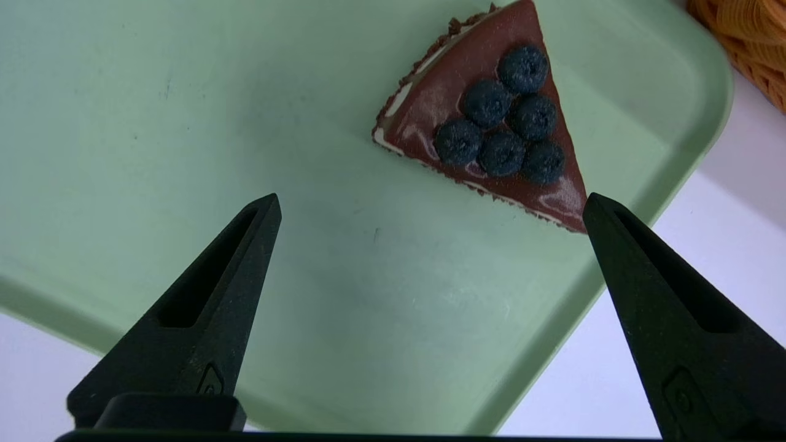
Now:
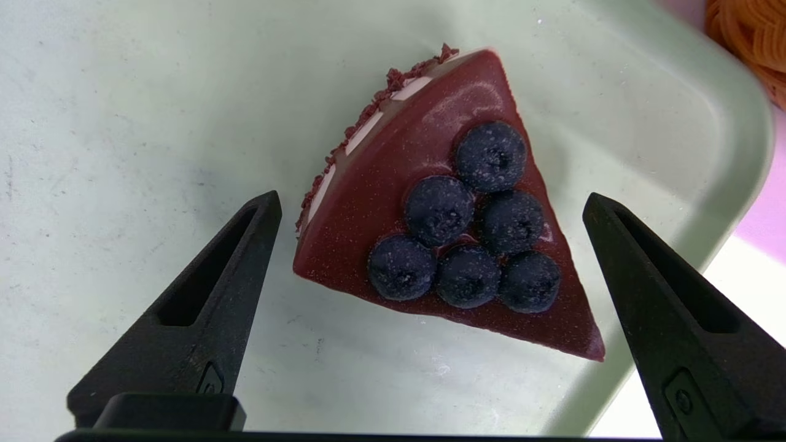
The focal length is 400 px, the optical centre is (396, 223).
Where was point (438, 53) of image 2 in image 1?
[486, 9]
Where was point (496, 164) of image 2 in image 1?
[528, 70]
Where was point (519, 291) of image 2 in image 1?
[537, 163]
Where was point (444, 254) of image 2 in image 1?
[488, 134]
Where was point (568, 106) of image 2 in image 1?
[578, 59]
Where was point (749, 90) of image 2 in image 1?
[716, 55]
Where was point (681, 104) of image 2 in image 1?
[665, 65]
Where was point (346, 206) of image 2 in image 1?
[425, 95]
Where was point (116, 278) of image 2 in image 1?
[231, 165]
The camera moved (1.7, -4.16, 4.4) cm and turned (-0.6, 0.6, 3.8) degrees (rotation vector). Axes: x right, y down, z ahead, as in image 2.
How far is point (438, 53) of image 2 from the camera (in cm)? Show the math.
Same point in image 1: (486, 9)
Lens distortion: small
Corrected for the turn = (486, 9) rotated by (0.6, -0.6, -3.8) degrees = (468, -1)
Parallax in y = -1 − 53 = -54 px
Pixels from centre = -1 − 223 = -224 px
Depth = (focal length × move down − pixels from centre × move ahead) ÷ parallax = (400 × (-4.16) − (-224) × 4.4) ÷ (-54) = (-1664 − (-985.6)) ÷ (-54) = -678.4 ÷ (-54) = 12.6 cm
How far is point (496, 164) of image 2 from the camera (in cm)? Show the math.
Same point in image 1: (528, 70)
Lens distortion: small
Corrected for the turn = (528, 70) rotated by (0.6, -0.6, -3.8) degrees = (513, 57)
Parallax in y = 57 − 164 = -107 px
Pixels from centre = 57 − 223 = -166 px
Depth = (focal length × move down − pixels from centre × move ahead) ÷ parallax = (400 × (-4.16) − (-166) × 4.4) ÷ (-107) = (-1664 − (-730.4)) ÷ (-107) = -933.6 ÷ (-107) = 8.7 cm
